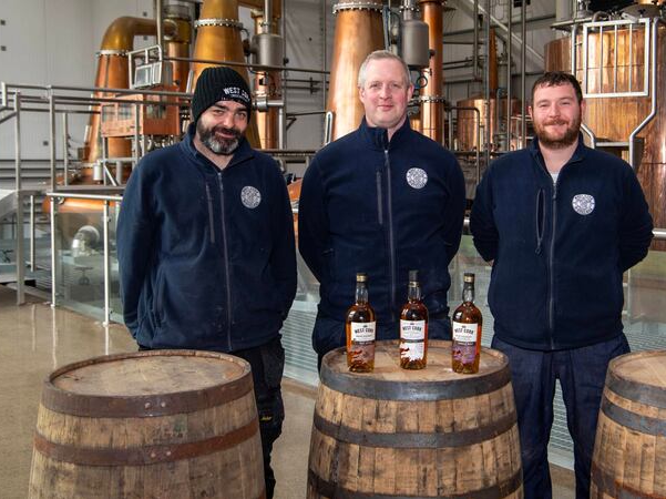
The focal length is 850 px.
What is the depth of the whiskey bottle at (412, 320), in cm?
191.3
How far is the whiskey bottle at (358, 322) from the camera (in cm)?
191.1
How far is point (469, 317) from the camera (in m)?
1.89
